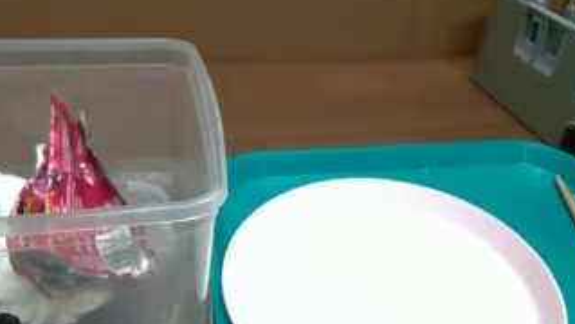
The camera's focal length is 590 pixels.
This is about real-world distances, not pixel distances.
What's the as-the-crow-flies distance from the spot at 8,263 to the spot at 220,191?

Somewhere around 8.4 centimeters.

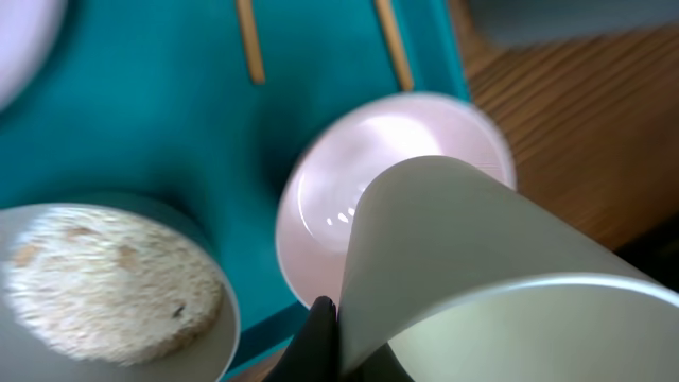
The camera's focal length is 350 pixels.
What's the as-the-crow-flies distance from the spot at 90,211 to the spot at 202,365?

Somewhere around 9.4 centimeters.

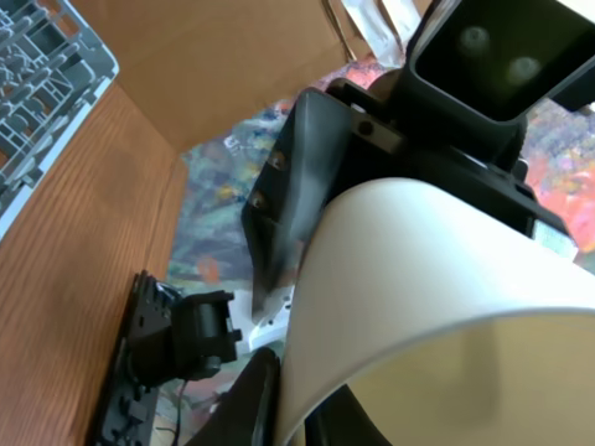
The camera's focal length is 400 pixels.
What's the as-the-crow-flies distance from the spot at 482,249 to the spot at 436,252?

Somewhere around 0.9 centimeters.

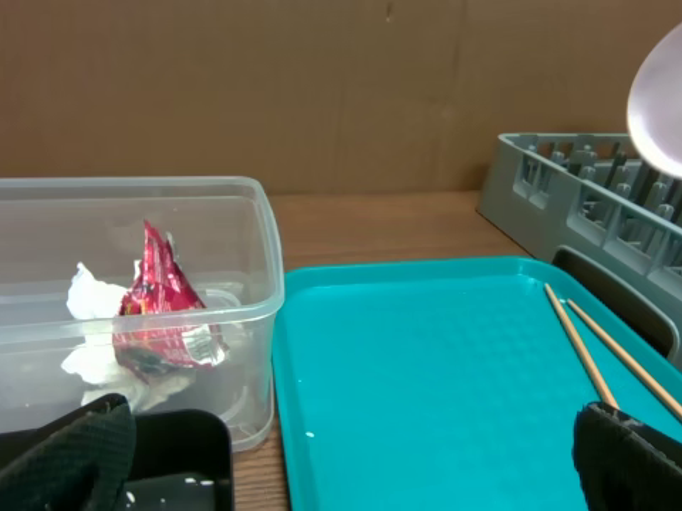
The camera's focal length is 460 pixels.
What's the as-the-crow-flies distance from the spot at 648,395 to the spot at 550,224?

Somewhere around 21.7 centimeters.

